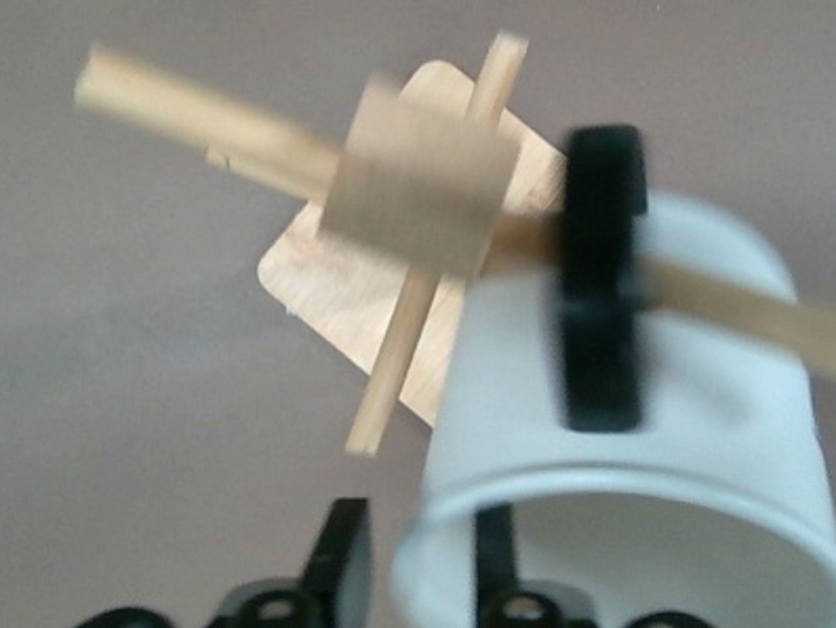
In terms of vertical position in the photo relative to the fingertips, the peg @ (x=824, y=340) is further up.
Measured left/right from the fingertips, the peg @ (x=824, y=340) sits 7.1 centimetres to the right.
